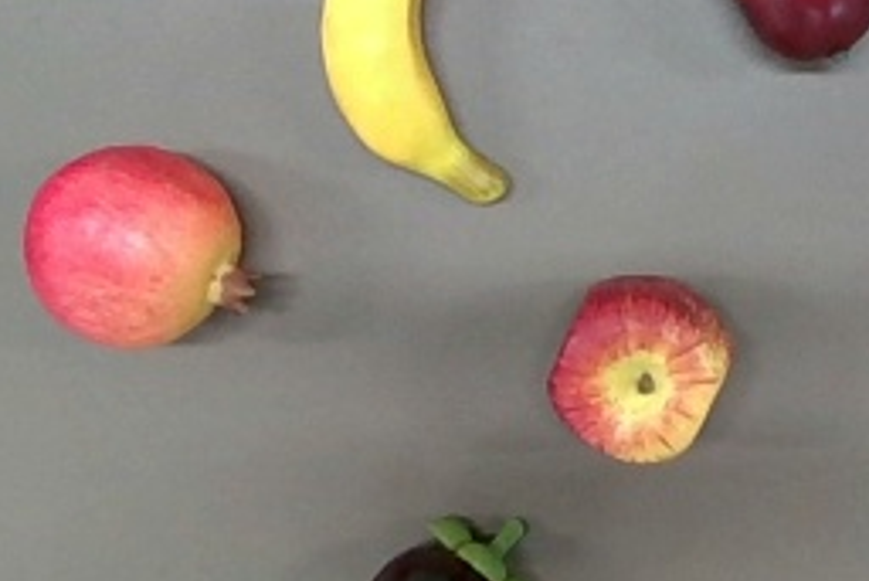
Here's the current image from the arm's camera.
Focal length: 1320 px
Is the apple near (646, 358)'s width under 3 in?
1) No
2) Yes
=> 2
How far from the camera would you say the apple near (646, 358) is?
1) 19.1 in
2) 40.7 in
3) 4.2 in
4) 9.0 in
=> 1
